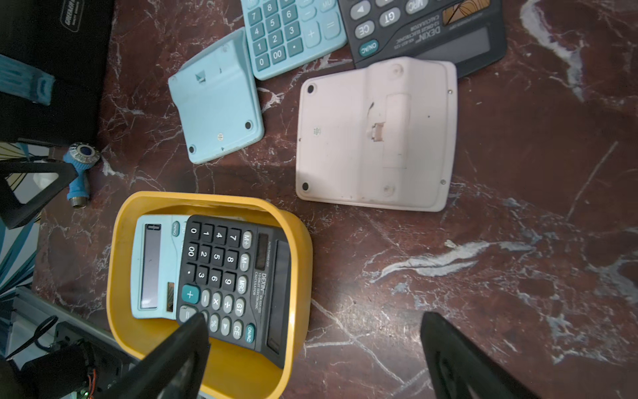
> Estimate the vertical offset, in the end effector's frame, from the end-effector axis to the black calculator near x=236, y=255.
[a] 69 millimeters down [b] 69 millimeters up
[a] 69 millimeters down
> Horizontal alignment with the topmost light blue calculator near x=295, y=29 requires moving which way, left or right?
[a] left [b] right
[a] left
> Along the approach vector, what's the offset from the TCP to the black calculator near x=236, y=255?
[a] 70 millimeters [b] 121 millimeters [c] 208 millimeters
[b] 121 millimeters
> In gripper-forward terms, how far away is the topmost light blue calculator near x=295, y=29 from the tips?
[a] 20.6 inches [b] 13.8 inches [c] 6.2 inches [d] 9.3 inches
[d] 9.3 inches
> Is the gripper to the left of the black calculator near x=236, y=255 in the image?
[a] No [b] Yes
[a] No
